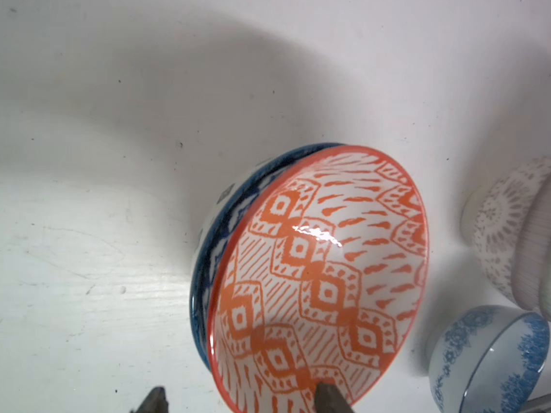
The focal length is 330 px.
How far from the camera would you say the surface at 351,198 is in millimeters?
approx. 173 millimetres
I'd like the distance from the camera to the orange geometric bowl near 320,282. Report lengths in millimeters.
approx. 194 millimetres
Is the surface at 549,176 nearer to the point the photo was taken from than the surface at 231,63?
no
